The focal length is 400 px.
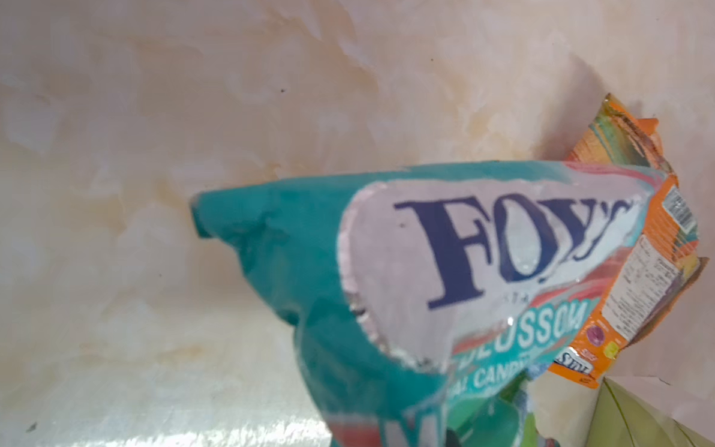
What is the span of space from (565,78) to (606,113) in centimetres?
3.7

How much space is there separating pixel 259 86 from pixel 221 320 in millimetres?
92

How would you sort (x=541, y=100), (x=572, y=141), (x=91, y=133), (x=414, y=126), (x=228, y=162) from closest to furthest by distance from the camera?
(x=91, y=133) → (x=228, y=162) → (x=414, y=126) → (x=541, y=100) → (x=572, y=141)

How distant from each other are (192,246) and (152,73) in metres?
0.061

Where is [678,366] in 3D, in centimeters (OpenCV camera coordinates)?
(35.6, 14.9, 41.0)

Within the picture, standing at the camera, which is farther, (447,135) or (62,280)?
(447,135)

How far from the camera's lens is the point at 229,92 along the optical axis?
0.164 m

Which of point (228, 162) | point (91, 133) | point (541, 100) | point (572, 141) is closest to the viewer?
point (91, 133)

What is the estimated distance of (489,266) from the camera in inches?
2.84

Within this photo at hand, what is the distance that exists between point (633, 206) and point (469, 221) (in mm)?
67

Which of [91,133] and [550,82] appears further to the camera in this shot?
[550,82]

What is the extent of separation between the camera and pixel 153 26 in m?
0.149

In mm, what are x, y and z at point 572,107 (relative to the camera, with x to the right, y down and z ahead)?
(148, -74, 260)

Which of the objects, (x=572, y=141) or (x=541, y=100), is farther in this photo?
(x=572, y=141)

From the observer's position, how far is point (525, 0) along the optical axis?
0.227 m

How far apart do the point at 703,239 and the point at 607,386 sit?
0.202 metres

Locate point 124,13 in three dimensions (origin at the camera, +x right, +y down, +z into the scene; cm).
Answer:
(-7.8, -6.6, 14.5)

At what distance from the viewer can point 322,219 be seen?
64mm

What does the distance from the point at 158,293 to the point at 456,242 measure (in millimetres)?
134

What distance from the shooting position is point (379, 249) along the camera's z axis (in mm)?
63

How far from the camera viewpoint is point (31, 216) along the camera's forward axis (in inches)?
5.66

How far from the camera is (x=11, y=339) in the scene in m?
0.147

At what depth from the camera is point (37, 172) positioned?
14.3 centimetres
